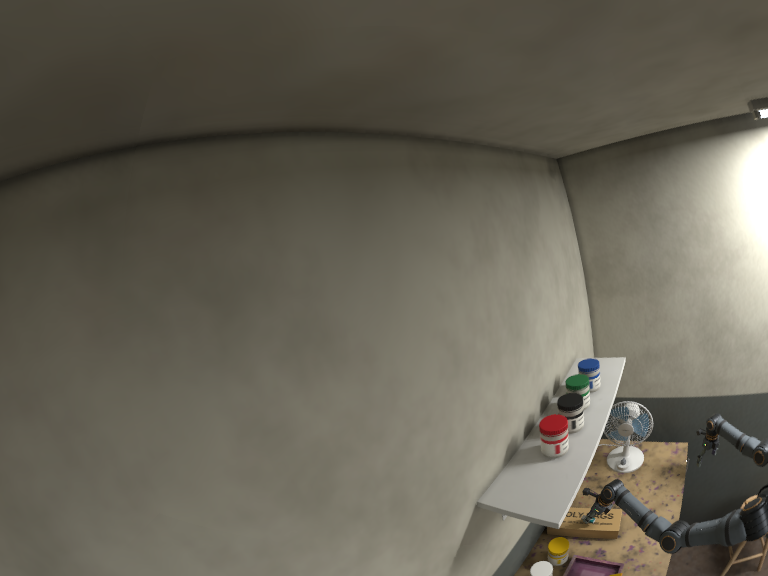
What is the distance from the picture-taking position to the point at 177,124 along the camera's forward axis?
1.083 ft

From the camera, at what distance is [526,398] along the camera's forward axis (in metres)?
0.944

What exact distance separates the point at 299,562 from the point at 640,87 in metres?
1.193

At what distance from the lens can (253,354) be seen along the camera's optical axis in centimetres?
42.5

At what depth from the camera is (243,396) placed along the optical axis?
0.407m

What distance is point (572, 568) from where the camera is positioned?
2.669 ft

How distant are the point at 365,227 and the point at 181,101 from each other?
0.367m

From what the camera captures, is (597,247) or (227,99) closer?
(227,99)

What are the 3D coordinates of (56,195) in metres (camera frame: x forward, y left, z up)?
(0.255, 0.401, 0.113)

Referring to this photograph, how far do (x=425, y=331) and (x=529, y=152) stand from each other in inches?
37.49

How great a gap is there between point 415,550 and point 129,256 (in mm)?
774

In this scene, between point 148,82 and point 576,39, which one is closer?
point 148,82

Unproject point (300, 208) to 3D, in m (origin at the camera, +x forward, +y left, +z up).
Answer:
(0.496, 0.129, 0.123)

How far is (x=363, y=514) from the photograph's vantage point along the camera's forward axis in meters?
0.508

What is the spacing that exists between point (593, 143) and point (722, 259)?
831mm

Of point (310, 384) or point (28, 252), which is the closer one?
point (28, 252)

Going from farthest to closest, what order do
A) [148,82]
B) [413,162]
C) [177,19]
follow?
[413,162] > [148,82] > [177,19]

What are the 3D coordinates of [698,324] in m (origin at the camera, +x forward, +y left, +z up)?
(1.101, -1.529, -0.177)

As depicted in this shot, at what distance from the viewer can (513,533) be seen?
2.892 ft

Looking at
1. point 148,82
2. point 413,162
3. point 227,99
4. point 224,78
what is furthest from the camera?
point 413,162

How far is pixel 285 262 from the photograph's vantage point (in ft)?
1.548

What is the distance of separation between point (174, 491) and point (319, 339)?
31.3 centimetres

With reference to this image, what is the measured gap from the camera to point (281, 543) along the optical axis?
1.310 feet
